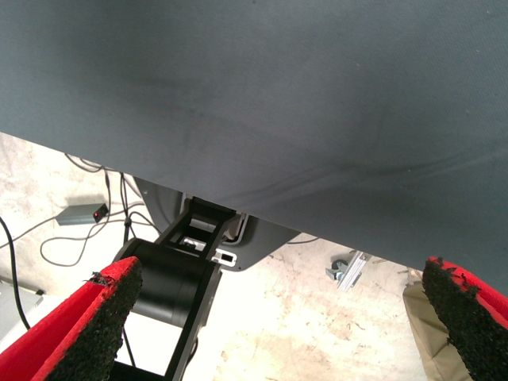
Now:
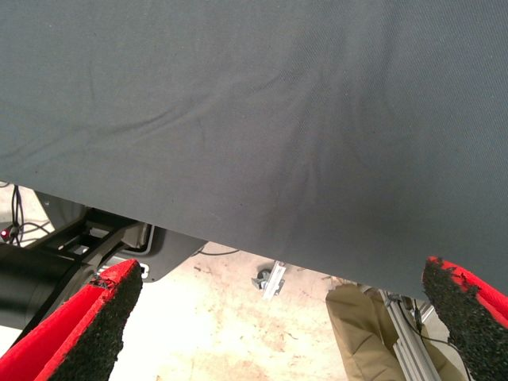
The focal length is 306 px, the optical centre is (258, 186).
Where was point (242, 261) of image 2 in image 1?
[316, 251]
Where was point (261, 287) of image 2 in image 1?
[336, 278]
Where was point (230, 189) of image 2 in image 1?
[497, 232]
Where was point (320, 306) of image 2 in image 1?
[392, 300]
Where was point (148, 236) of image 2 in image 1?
[241, 227]
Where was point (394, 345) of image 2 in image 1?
hidden
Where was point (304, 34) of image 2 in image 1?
out of view
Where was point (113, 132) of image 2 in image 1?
[386, 171]
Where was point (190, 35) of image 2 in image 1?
out of view
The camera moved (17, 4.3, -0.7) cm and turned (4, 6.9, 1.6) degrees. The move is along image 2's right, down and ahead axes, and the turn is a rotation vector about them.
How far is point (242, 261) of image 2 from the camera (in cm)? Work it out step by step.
Same point in image 1: (316, 251)
Lens distortion: small
Corrected for the turn = (316, 251) rotated by (-4, -6.9, -1.6) degrees = (281, 271)
Parallax in x = 281 - 242 = 39 px
Pixels from centre = 281 - 258 = 23 px
Depth = (focal length * move right - pixels from centre * move ahead) / parallax = (306 * 17 - 23 * (-0.7)) / 39 = (5202 - (-16.1)) / 39 = 5218.1 / 39 = 133.8 cm
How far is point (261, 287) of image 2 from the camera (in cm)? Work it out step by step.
Same point in image 1: (336, 278)
Lens distortion: small
Corrected for the turn = (336, 278) rotated by (-4, -6.9, -1.6) degrees = (302, 298)
Parallax in x = 302 - 261 = 41 px
Pixels from centre = 302 - 258 = 44 px
Depth = (focal length * move right - pixels from centre * move ahead) / parallax = (306 * 17 - 44 * (-0.7)) / 41 = (5202 - (-30.8)) / 41 = 5232.8 / 41 = 127.6 cm
